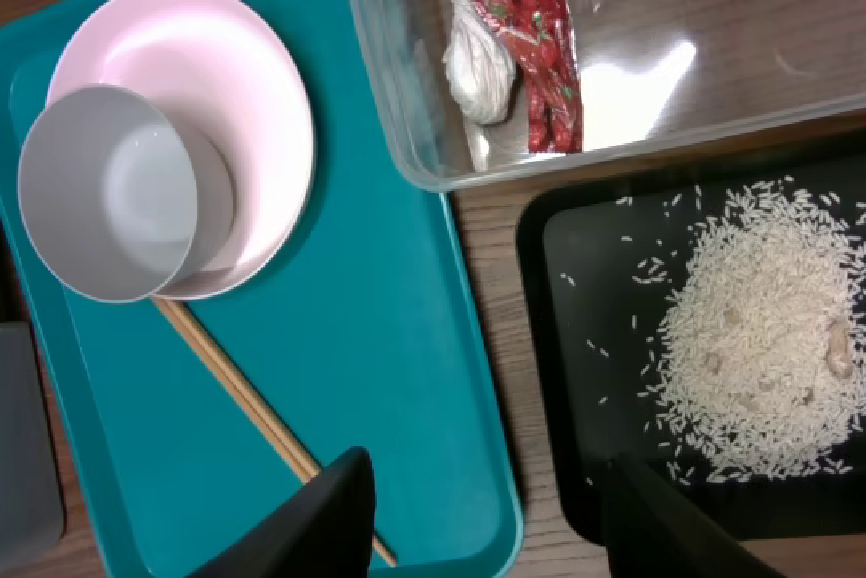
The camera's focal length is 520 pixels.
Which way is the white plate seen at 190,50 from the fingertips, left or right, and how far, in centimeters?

18.5 centimeters left

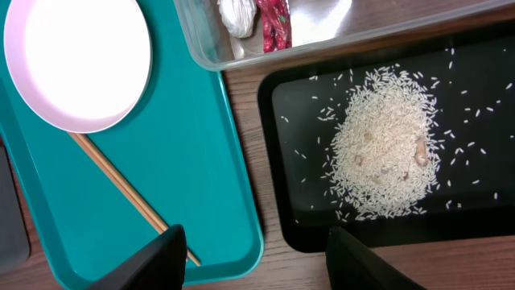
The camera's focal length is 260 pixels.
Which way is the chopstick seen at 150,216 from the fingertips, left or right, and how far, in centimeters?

13.3 centimeters left

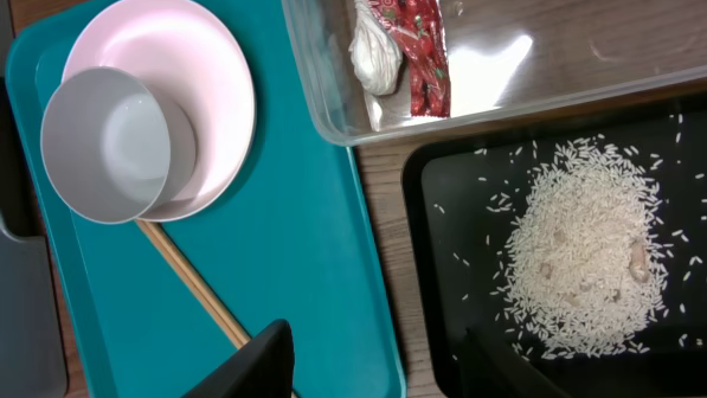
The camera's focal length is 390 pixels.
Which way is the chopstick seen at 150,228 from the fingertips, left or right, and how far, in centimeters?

20.3 centimeters left

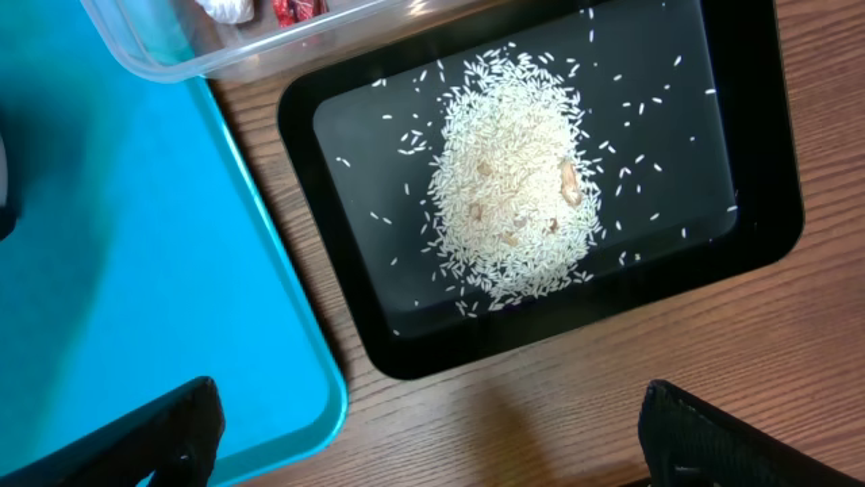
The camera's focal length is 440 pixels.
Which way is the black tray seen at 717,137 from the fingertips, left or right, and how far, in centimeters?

18.4 centimeters right

